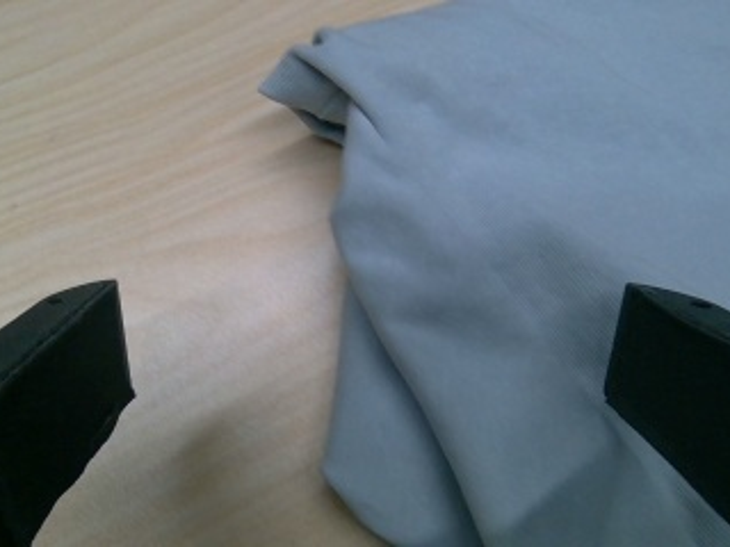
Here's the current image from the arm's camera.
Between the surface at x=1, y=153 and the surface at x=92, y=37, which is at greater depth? surface at x=92, y=37
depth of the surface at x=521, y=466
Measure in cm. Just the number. 8.7
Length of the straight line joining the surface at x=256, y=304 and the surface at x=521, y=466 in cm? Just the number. 6.9
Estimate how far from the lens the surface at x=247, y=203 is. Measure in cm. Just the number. 13.8
